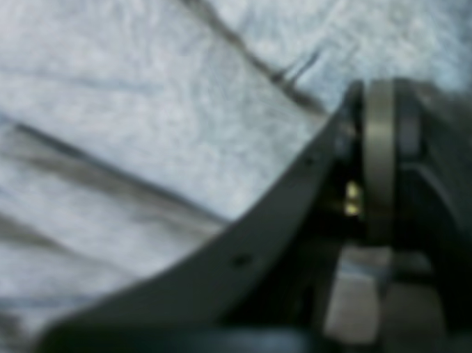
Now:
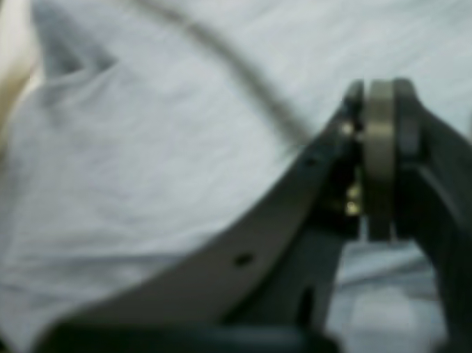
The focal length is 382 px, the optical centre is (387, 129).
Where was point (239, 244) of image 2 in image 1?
on the gripper
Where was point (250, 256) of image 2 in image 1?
on the gripper
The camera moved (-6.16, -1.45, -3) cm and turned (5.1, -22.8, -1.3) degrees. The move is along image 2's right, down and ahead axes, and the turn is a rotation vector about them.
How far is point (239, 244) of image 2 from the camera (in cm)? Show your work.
Same point in image 1: it moves with the camera, so can't triangulate
Estimated depth ≈ 6.2 cm
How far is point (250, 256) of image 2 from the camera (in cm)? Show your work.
Same point in image 1: it moves with the camera, so can't triangulate
Estimated depth ≈ 6.0 cm
